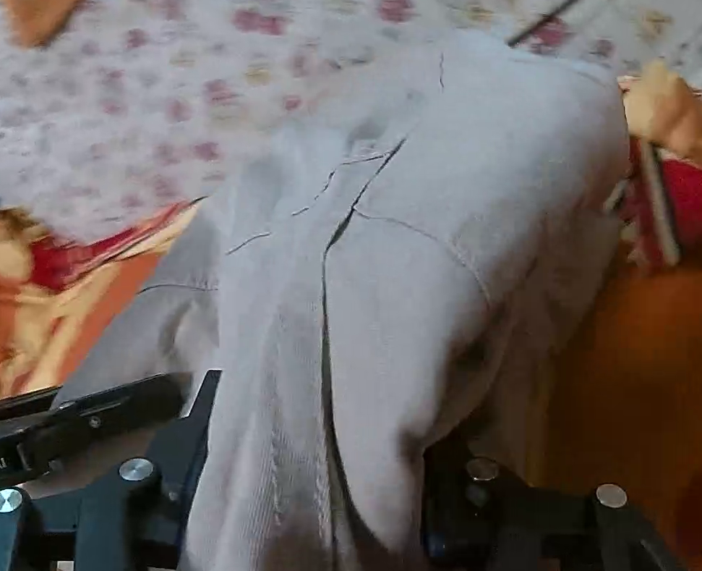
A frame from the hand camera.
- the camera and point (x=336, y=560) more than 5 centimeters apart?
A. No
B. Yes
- B
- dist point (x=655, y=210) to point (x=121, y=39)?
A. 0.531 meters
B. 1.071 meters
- A
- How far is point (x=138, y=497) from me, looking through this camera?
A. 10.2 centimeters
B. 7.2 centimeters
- B
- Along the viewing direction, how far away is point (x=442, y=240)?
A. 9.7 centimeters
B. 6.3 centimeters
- A
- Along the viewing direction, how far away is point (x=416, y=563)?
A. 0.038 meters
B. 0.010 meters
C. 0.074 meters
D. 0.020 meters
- C
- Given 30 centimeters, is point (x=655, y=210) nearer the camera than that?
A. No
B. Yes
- B
